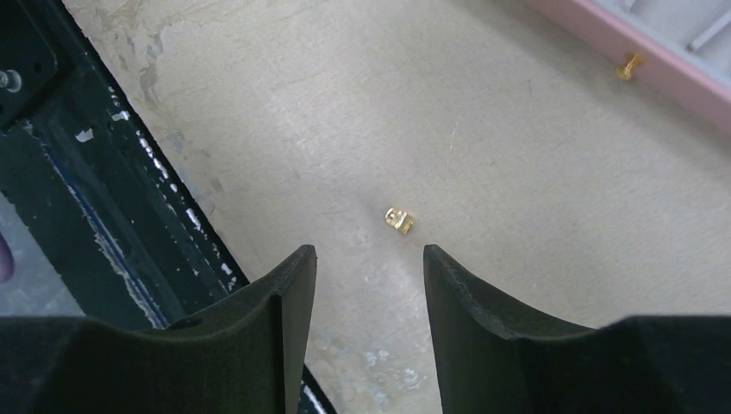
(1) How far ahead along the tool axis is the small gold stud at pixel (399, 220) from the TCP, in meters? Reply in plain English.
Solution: 0.037 m.
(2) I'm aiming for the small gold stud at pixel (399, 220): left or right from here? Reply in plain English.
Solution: Right, judging by the image.
